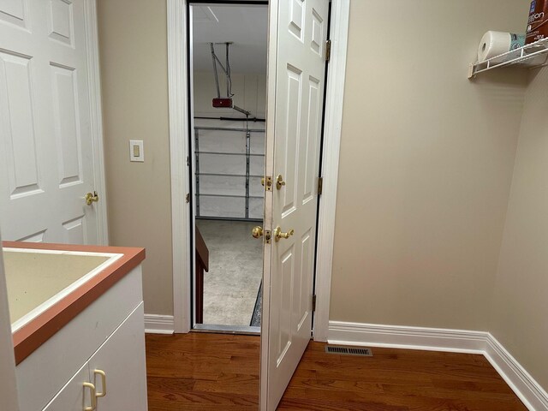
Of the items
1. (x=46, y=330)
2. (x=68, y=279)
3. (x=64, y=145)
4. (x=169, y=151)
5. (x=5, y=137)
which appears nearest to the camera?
(x=46, y=330)

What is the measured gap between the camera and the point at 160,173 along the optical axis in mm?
2131

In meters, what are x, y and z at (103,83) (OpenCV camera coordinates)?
(-0.98, -0.70, 2.05)

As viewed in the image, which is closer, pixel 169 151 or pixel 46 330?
pixel 46 330

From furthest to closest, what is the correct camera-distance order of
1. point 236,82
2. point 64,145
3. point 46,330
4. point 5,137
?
1. point 236,82
2. point 64,145
3. point 5,137
4. point 46,330

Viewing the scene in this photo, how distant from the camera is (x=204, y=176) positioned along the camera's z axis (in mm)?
7531

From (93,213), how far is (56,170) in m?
0.40

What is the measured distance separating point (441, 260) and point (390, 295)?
36 cm

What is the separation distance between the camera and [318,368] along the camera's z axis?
79.2 inches

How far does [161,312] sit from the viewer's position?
2.30m

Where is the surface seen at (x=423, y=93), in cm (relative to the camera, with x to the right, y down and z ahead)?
(81, -61, 194)

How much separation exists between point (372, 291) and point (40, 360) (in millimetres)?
1820

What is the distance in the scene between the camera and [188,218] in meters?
2.21

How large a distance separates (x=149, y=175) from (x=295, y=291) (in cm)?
110

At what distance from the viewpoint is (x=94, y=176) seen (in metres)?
2.03

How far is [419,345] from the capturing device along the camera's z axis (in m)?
2.21

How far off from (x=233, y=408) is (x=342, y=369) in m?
0.65

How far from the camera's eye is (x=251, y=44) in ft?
15.2

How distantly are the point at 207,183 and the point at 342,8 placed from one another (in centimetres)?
599

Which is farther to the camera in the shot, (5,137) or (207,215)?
(207,215)

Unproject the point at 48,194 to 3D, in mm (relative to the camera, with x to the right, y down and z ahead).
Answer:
(-1050, -50, 1665)

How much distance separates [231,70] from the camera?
22.3 ft
